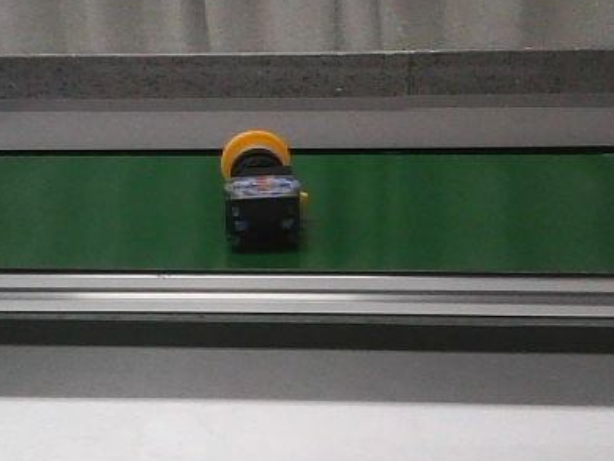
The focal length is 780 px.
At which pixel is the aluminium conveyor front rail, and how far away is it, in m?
(35, 296), 0.369 m
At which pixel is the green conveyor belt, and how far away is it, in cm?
(35, 213), 41.9 cm
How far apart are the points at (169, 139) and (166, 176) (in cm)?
24.0
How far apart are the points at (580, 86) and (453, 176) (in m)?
0.262
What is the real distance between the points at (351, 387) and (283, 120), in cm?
35.2
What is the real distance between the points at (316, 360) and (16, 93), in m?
0.413
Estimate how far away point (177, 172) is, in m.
0.470
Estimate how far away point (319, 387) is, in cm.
38.7
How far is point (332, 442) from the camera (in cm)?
35.0
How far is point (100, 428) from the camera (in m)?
0.362
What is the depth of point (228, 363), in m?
0.406
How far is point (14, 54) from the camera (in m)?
0.658
